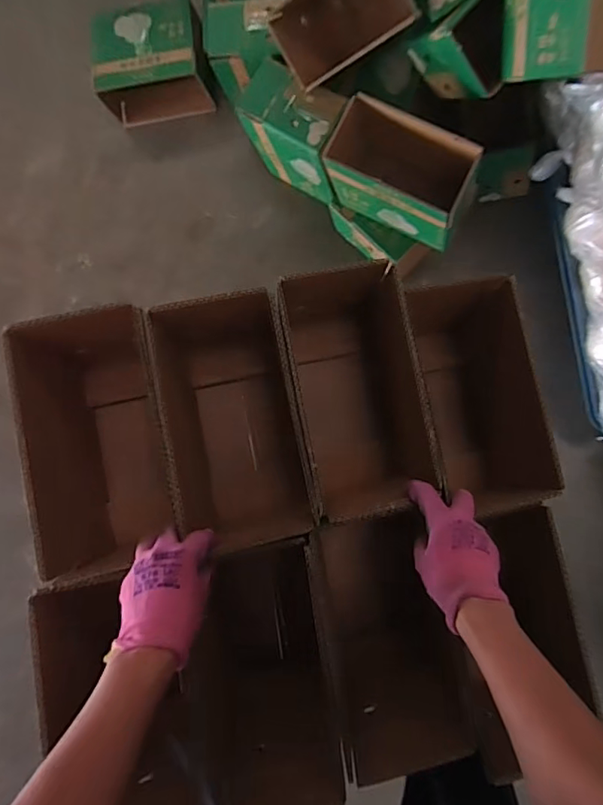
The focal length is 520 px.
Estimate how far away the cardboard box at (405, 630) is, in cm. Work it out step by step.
Edges: (361, 519), (413, 773)
True size ~ 34.2 cm
Size in the image = sqrt((413 - 361)**2 + (773 - 519)**2) = 259 px
Depth = focal length * true size / size in the image = 520 * 34.2 / 259 = 68.7 cm
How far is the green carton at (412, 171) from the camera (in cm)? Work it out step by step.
Edges: (328, 137), (469, 205)
True size ~ 31.8 cm
Size in the image = sqrt((469 - 328)**2 + (205 - 137)**2) = 157 px
Depth = focal length * true size / size in the image = 520 * 31.8 / 157 = 105.3 cm
